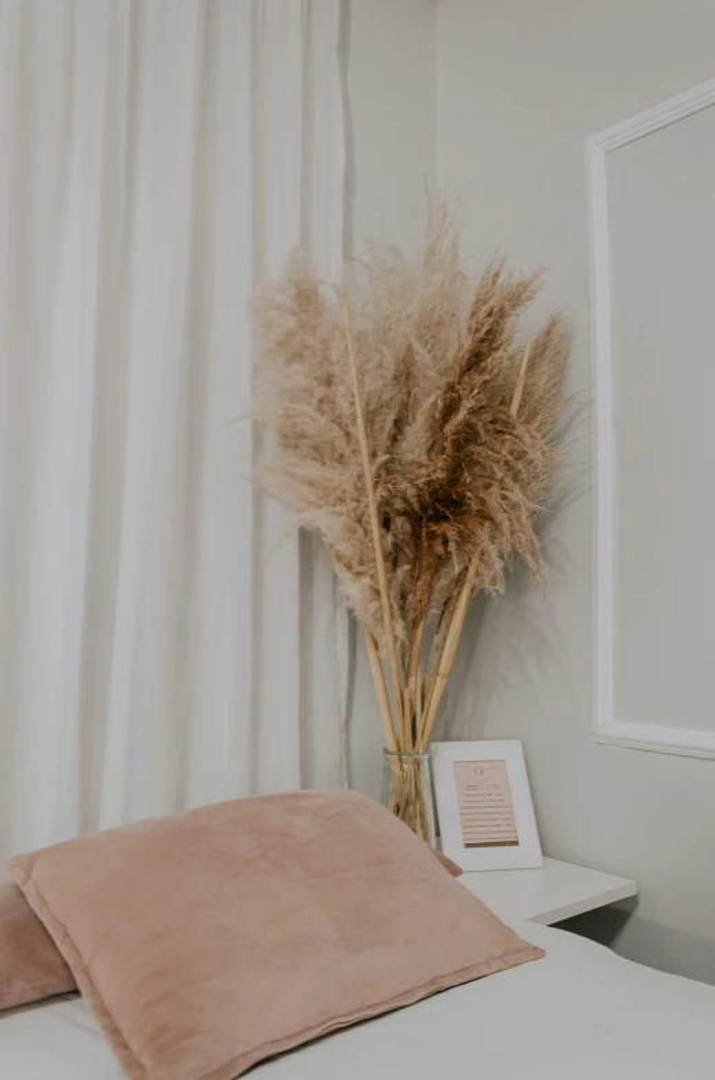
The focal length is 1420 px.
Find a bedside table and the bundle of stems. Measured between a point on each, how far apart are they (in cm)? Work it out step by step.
Bedside table: at (546, 890), depth ≈ 200.7 cm
Bundle of stems: at (409, 454), depth ≈ 213.2 cm
Gap in the image plane ≈ 65.4 cm
Depth gap = 213.2 - 200.7 = 12.5 cm
Distance = √(gap in the image plane² + depth gap²) = √(65.4² + 12.5²) = 66.6 cm
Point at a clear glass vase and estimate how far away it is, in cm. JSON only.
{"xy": [410, 791], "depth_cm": 210.4}
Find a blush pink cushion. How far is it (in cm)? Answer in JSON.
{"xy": [256, 927], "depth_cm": 153.8}
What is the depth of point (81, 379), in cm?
195.2
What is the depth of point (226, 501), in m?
2.112
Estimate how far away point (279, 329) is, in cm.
206.9
